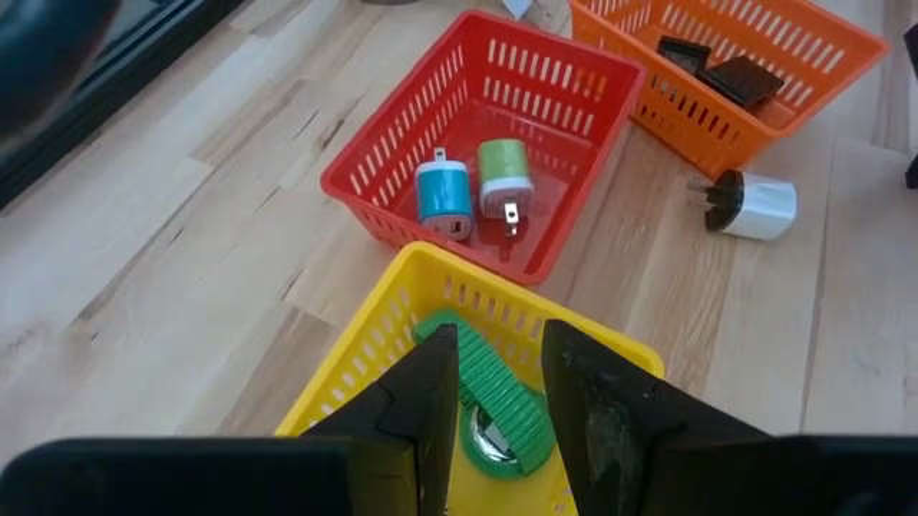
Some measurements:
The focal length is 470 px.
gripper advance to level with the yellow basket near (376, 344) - 7.7 cm
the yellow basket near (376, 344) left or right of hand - left
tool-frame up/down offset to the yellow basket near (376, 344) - 4.4 cm down
